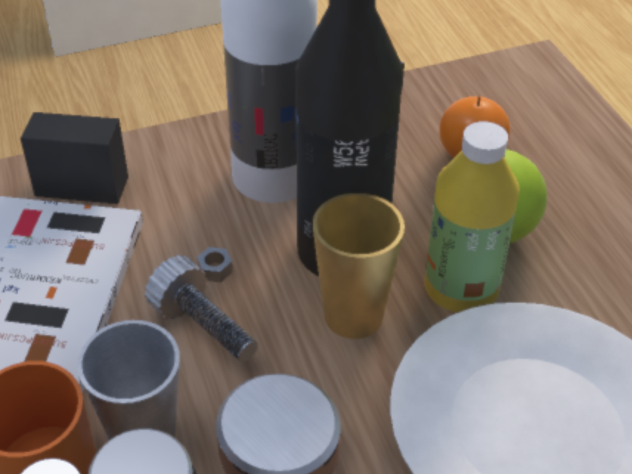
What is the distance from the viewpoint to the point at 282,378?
71.8cm

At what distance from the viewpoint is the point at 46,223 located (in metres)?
0.850

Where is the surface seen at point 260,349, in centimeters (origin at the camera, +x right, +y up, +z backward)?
(-4.3, -8.6, -78.0)

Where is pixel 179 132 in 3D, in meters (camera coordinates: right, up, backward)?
(-0.131, 0.101, -0.961)

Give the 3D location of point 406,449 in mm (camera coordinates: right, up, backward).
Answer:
(61, -144, -703)

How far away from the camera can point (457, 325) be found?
781 mm

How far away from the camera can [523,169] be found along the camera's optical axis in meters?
0.820

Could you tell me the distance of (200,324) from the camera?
770mm

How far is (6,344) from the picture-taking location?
75.9cm

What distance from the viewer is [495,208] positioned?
0.731 m

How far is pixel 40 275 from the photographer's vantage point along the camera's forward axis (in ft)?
2.654

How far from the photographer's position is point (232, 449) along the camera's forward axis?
677 millimetres
